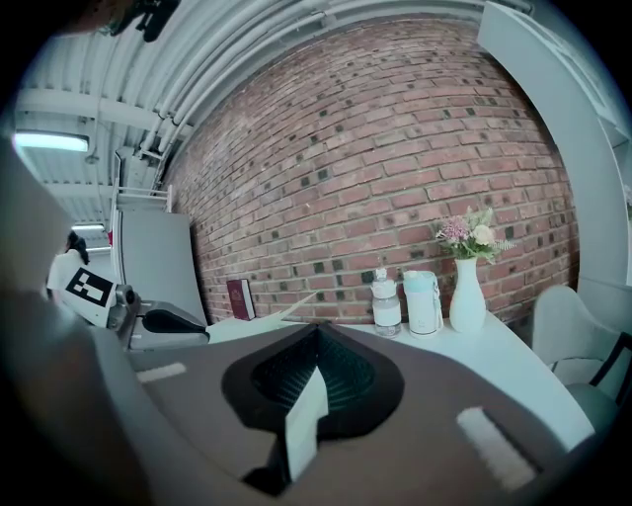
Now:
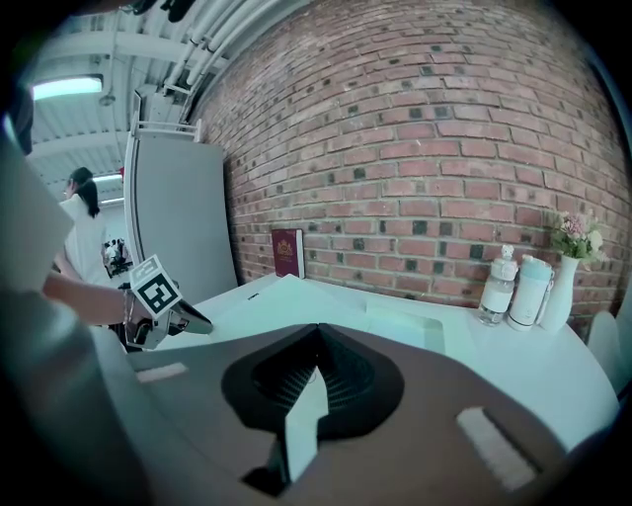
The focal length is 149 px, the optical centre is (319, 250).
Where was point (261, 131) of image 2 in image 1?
[214, 203]
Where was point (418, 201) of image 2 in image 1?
[313, 248]
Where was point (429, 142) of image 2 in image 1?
[315, 203]
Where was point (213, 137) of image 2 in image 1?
[182, 202]
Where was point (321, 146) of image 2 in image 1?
[251, 216]
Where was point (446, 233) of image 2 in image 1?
[339, 268]
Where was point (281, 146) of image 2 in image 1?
[228, 216]
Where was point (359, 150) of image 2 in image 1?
[273, 217]
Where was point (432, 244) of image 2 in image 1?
[330, 278]
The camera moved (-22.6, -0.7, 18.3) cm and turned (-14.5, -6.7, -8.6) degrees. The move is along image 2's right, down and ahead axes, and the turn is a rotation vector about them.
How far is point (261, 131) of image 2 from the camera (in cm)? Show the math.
Match in image 1: (214, 203)
Lens distortion: too large to triangulate
Estimated depth ~ 61.7 cm
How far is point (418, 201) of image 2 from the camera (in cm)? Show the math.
Match in image 1: (313, 248)
Lens distortion: too large to triangulate
Estimated depth ~ 37.2 cm
